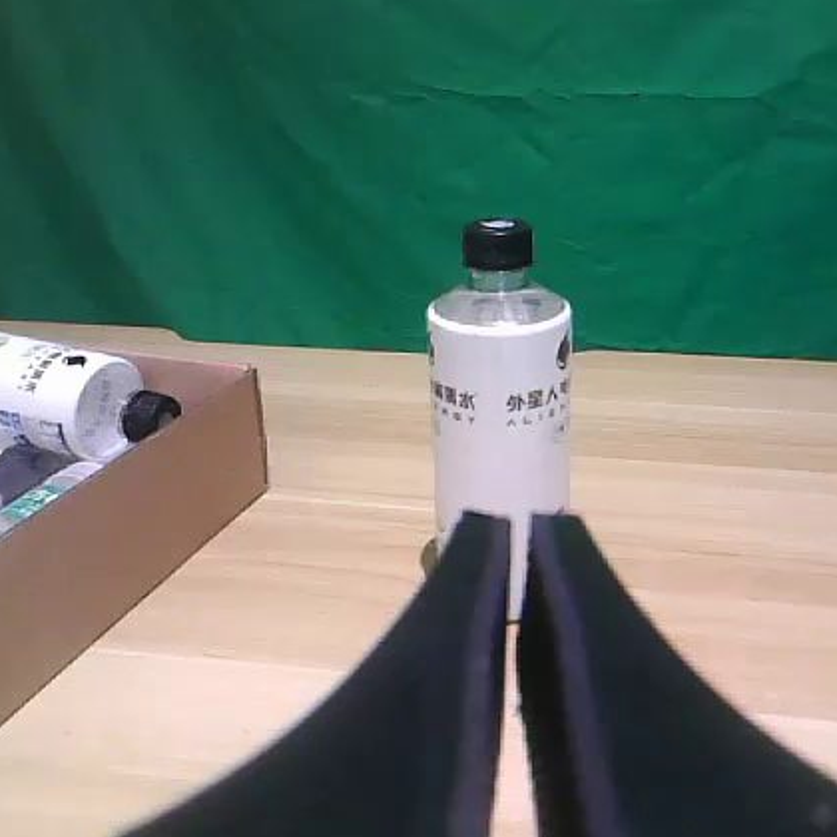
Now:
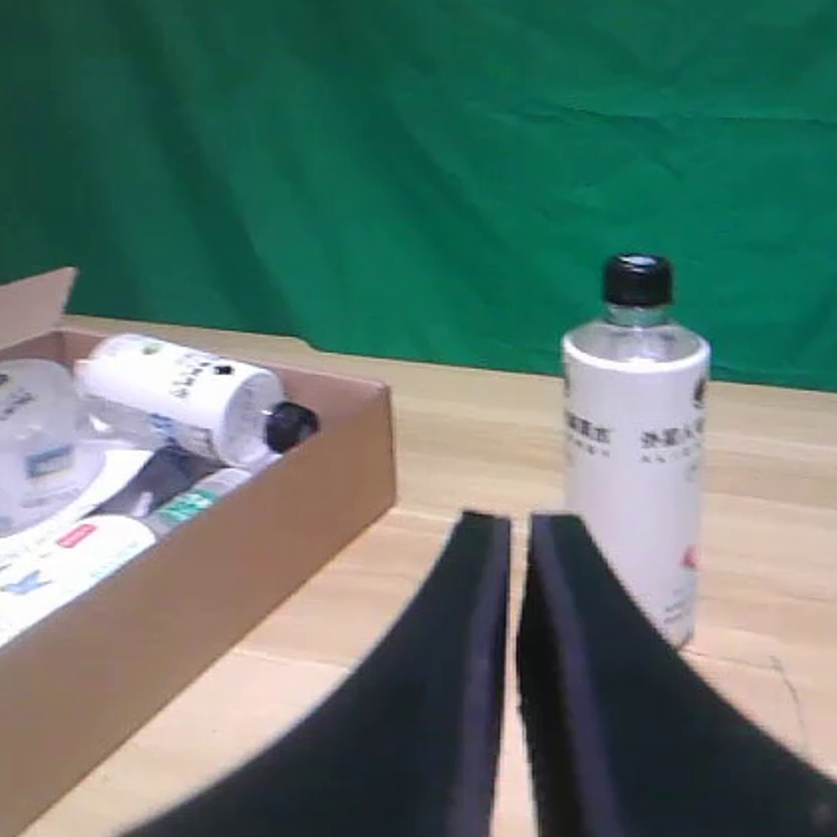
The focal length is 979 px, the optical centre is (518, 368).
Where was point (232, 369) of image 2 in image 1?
[84, 359]
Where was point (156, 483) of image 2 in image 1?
[5, 483]
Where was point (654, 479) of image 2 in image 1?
[520, 442]
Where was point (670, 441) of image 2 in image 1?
[536, 403]
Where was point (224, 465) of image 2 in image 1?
[77, 459]
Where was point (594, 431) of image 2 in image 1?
[459, 398]
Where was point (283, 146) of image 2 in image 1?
[141, 133]
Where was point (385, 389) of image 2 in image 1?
[251, 372]
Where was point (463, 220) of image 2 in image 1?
[334, 204]
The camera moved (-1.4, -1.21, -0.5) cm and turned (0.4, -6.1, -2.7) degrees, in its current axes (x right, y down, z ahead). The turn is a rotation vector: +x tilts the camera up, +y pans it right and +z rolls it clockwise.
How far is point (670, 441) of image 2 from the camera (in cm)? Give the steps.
Match in image 1: (536, 403)
Lens distortion: small
Without the rotation = (536, 403) rotated by (-0.4, 6.1, 2.7) degrees = (639, 413)
Shift in x = 639 - 670 = -31 px
Pixels from centre = 639 - 518 = 121 px
Depth = (focal length · move right - pixels from centre · move ahead) / shift = (979 · (-1.4) - 121 · (-0.5)) / (-31) = (-1370.6 - (-60.5)) / (-31) = -1310.1 / (-31) = 42.3 cm
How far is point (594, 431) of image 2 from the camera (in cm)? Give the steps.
Match in image 1: (459, 398)
Lens distortion: small
Without the rotation = (459, 398) rotated by (-0.4, 6.1, 2.7) degrees = (562, 404)
Shift in x = 562 - 594 = -32 px
Pixels from centre = 562 - 518 = 44 px
Depth = (focal length · move right - pixels from centre · move ahead) / shift = (979 · (-1.4) - 44 · (-0.5)) / (-32) = (-1370.6 - (-22)) / (-32) = -1348.6 / (-32) = 42.1 cm
